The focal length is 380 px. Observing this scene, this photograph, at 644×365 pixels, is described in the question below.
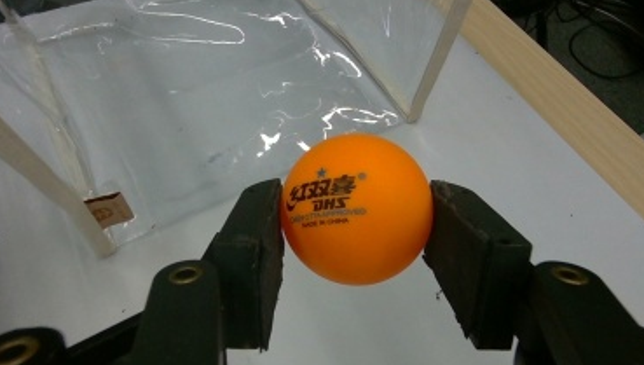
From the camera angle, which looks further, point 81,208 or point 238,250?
point 81,208

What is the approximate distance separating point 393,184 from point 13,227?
0.269 m

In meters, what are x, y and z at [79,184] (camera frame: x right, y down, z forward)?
(-0.165, 0.001, 0.257)

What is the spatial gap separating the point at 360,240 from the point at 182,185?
221 millimetres

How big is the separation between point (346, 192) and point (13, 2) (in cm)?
36.9

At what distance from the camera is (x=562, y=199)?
11.35 inches

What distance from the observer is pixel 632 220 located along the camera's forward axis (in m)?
0.285

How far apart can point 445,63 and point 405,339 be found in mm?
247

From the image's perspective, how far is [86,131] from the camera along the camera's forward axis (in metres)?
0.278

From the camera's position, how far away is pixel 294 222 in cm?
7.5

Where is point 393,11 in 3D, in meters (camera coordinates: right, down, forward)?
(0.071, -0.169, 0.377)

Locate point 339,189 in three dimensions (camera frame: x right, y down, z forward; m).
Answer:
(0.003, 0.001, 0.070)

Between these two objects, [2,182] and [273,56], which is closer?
[2,182]

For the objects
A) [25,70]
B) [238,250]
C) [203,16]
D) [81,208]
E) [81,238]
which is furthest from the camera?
[203,16]

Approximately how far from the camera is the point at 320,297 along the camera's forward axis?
0.235 m

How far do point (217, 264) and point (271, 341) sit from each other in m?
0.171

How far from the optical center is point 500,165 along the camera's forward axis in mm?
299

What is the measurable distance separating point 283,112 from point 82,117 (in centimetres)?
15.0

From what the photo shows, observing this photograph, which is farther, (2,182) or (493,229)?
(2,182)

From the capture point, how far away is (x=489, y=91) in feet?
1.108

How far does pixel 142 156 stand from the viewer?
27.3 centimetres

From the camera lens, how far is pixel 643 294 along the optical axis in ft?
0.840

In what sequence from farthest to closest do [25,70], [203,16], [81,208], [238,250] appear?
[203,16] > [25,70] > [81,208] > [238,250]
